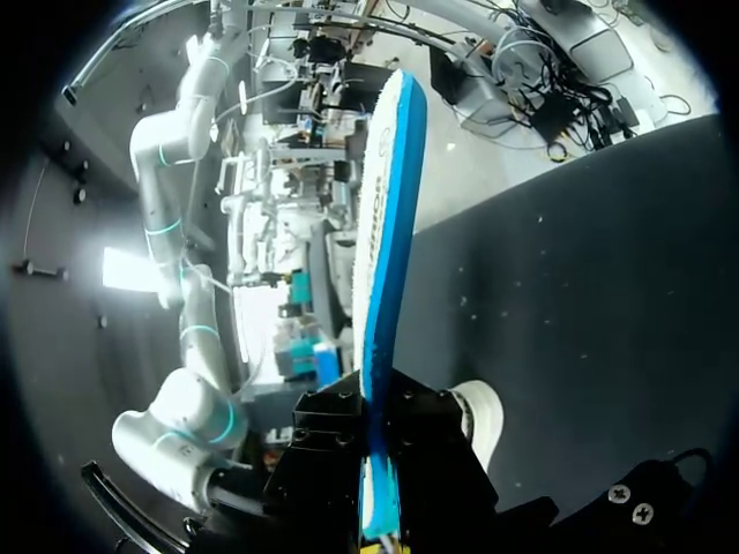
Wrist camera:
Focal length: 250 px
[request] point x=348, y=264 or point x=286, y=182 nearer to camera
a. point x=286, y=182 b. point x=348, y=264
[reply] b
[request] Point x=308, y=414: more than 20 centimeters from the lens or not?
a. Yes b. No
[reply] b
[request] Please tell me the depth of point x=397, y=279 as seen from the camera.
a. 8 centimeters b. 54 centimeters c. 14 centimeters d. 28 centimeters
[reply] a
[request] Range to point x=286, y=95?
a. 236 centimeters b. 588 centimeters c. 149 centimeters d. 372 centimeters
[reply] c
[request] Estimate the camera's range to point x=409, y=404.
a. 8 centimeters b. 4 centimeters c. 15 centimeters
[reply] a
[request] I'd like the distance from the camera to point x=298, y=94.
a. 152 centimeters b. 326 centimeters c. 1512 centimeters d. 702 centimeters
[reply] a
